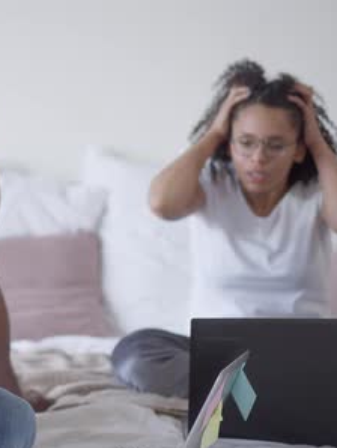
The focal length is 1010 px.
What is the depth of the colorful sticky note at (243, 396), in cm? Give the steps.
Edge pixels: (243, 366), (246, 420)
Physical size ~ 8.4 cm
Size in pixels = sqrt((246 - 243)**2 + (420 - 366)**2) = 54 px
Distance = focal length * physical size / size in pixels = 1010 * 8.4 / 54 = 157.1 cm
